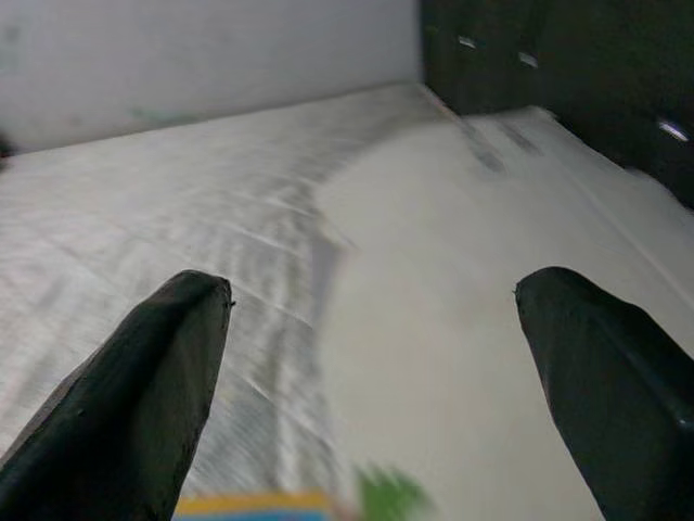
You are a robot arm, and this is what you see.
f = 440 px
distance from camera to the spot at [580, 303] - 8.0 centimetres
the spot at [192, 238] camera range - 68.7 centimetres
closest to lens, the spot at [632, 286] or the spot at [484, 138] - the spot at [632, 286]
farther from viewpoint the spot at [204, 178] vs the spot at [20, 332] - the spot at [204, 178]
